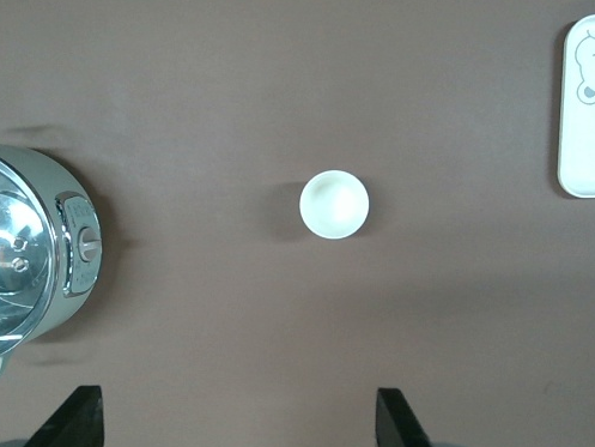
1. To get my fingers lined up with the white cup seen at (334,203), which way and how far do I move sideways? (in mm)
90 right
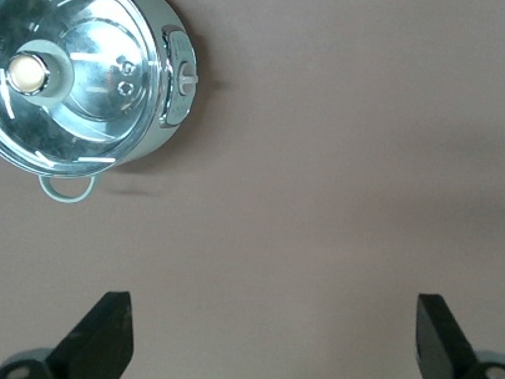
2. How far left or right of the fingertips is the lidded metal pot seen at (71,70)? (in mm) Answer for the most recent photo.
236 left
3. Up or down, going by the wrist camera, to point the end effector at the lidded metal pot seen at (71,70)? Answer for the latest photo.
up
